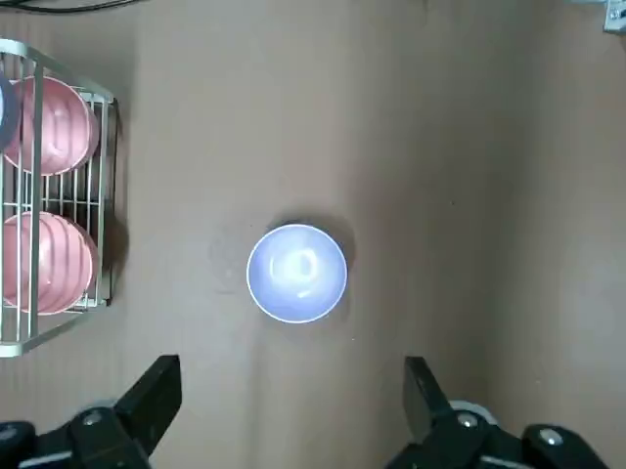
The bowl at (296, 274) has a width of 13.9 centimeters.
